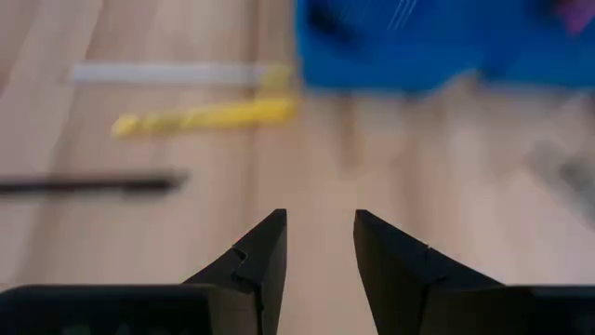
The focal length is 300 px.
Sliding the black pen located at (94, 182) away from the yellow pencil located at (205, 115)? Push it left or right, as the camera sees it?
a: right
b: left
b
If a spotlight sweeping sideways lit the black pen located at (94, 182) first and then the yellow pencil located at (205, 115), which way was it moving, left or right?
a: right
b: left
a
